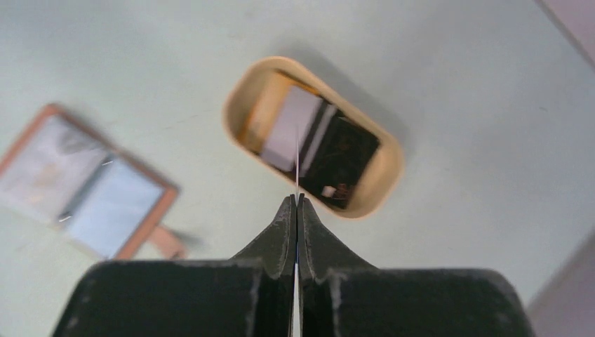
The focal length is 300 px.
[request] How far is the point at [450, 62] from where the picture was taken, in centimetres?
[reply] 36.1 centimetres
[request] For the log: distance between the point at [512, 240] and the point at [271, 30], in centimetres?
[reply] 39.4 centimetres
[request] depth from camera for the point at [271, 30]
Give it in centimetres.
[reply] 33.4 centimetres
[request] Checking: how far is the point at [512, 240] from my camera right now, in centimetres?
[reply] 38.4 centimetres
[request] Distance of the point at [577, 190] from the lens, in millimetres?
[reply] 392 millimetres
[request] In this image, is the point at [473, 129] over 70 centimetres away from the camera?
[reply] no
